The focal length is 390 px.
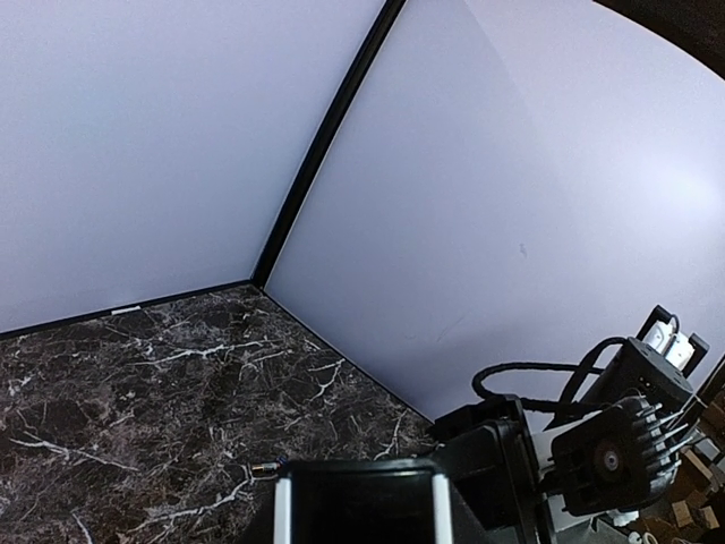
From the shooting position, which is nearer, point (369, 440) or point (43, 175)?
point (43, 175)

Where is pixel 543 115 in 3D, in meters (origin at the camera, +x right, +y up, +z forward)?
(0.372, 0.310, 0.657)

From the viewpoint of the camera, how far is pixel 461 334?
31.24 inches

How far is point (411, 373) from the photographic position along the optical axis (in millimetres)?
856

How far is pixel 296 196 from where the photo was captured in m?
0.920

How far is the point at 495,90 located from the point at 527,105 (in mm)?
73

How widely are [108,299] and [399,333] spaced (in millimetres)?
606

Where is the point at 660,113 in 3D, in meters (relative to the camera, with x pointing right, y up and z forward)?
(0.593, 0.307, 0.540)

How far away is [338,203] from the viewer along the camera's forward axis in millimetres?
892

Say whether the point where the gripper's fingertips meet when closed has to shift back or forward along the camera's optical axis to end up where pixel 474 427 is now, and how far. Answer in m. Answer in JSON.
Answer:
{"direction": "forward", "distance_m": 0.069}

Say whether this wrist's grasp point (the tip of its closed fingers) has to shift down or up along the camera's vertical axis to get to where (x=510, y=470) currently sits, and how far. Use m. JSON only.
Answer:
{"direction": "down", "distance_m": 0.033}

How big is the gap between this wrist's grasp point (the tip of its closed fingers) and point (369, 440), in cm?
59.4

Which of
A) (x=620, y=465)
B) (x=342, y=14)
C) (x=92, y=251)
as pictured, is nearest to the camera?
(x=620, y=465)

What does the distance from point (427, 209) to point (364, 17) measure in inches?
17.77

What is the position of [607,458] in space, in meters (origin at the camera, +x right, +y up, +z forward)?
(0.087, -0.063, 0.103)

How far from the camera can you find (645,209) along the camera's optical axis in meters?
0.588

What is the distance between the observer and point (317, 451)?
562mm

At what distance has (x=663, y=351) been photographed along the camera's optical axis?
1.062 ft

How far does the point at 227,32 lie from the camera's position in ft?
1.652

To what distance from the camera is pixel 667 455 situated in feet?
0.273

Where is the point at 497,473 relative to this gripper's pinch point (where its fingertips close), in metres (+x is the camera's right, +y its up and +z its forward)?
(0.061, -0.034, 0.055)

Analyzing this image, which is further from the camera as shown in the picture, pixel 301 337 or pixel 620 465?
pixel 301 337

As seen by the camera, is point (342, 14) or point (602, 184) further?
point (342, 14)

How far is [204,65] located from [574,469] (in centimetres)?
63.9

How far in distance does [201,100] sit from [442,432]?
0.584 meters

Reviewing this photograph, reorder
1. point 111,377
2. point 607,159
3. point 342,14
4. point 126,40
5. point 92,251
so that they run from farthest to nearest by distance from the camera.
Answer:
point 342,14
point 607,159
point 92,251
point 111,377
point 126,40

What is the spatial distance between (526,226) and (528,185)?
80mm
